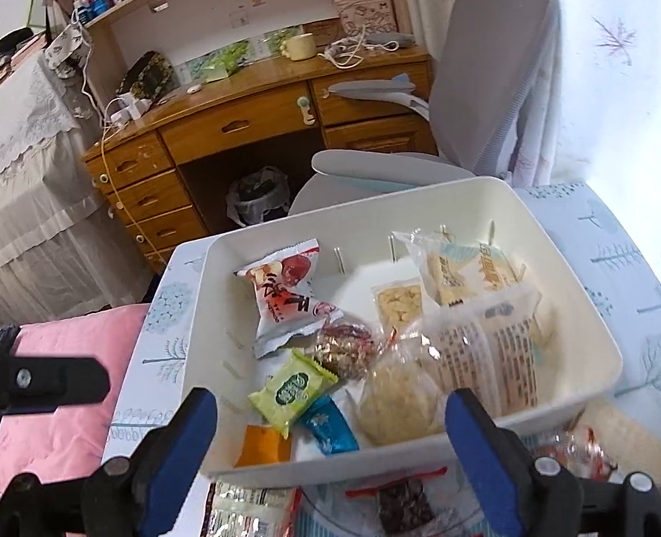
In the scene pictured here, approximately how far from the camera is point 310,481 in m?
0.234

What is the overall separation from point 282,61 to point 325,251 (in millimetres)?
1058

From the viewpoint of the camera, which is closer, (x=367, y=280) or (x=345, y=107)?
(x=367, y=280)

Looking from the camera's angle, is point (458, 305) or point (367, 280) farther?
point (367, 280)

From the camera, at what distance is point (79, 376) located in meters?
0.105

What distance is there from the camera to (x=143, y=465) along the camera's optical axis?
2.76 inches

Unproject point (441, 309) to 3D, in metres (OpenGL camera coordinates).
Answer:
(0.076, -0.028, -0.239)

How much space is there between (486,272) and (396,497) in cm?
22.1

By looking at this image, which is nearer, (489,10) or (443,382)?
(443,382)

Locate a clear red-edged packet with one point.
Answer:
(409, 526)

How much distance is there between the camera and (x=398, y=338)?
0.242 metres

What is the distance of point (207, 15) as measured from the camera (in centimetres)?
117.7

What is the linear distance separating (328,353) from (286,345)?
53 mm

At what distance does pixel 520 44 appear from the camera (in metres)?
0.397

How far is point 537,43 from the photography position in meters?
0.355

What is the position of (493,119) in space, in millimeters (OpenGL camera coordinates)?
(259, 244, -503)

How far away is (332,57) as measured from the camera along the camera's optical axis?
90.6 cm

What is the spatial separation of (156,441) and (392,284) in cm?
29.7
